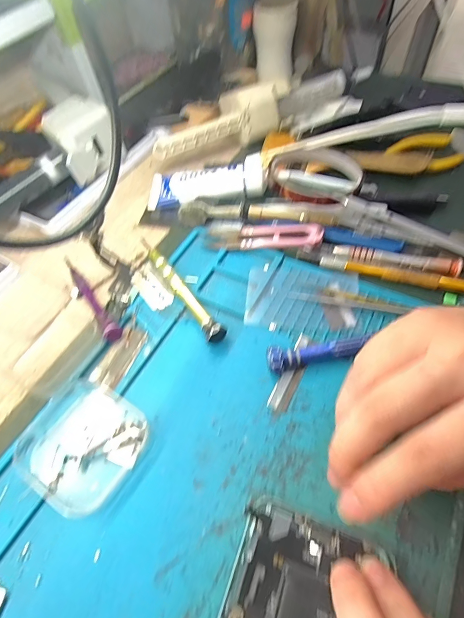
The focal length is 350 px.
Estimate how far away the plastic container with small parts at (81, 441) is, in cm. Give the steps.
Edge pixels: (124, 398), (40, 497)
Real span parallel to the image plane ≈ 7.9 cm
Apparent span = √((124 − 40)² + (497 − 398)²) = 130 px
Depth = focal length × real span ÷ apparent span = 350 × 7.9 ÷ 130 = 21.3 cm
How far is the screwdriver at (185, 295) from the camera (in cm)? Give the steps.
Edge pixels: (141, 241), (224, 338)
Real span parallel to the image plane ≈ 10.1 cm
Apparent span = √((224 − 141)² + (338 − 241)²) = 128 px
Depth = focal length × real span ÷ apparent span = 350 × 10.1 ÷ 128 = 27.6 cm
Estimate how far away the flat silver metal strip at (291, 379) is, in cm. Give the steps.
Edge pixels: (309, 338), (273, 413)
Real span parallel to the image plane ≈ 5.6 cm
Apparent span = √((309 − 273)² + (413 − 338)²) = 83 px
Depth = focal length × real span ÷ apparent span = 350 × 5.6 ÷ 83 = 23.6 cm
